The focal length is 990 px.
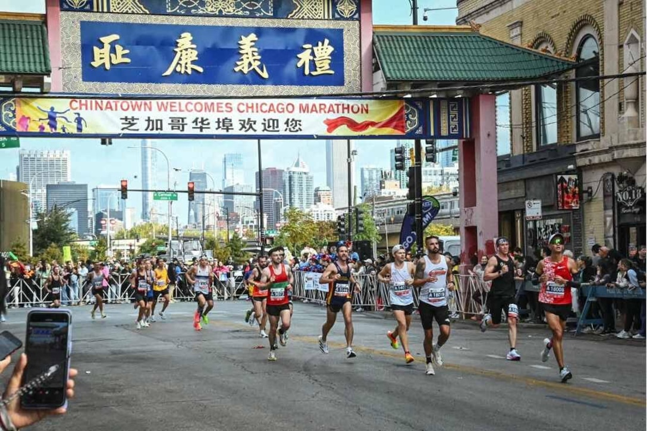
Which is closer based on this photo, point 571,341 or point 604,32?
point 571,341

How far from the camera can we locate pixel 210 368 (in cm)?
1494

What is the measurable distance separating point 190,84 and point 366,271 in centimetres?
1039

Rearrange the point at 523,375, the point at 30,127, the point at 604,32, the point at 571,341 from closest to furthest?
the point at 523,375, the point at 571,341, the point at 30,127, the point at 604,32

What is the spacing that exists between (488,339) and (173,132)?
30.4 feet

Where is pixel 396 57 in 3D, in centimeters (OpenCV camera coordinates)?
(185, -400, 2509)

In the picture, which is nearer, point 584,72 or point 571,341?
point 571,341

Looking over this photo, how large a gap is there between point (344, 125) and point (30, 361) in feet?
69.3

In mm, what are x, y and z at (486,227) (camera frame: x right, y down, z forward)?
(4349, 317, 26344)

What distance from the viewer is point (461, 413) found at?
33.6 feet

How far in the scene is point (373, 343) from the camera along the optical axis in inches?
739

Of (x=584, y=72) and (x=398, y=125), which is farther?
(x=584, y=72)

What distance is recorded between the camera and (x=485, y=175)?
1032 inches

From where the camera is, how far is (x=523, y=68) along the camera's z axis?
85.1ft

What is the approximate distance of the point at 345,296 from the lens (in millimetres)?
16422

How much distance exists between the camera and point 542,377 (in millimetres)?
13203

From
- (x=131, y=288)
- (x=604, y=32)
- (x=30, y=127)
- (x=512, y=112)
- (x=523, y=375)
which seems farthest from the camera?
(x=131, y=288)

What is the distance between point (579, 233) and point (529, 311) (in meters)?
7.69

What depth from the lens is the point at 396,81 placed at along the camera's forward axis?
24.5 meters

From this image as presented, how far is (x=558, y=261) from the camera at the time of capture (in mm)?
13523

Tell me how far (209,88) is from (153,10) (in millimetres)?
2336

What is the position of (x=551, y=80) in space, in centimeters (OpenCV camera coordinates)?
(496, -293, 2150)

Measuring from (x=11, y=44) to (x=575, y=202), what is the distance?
16.6 m
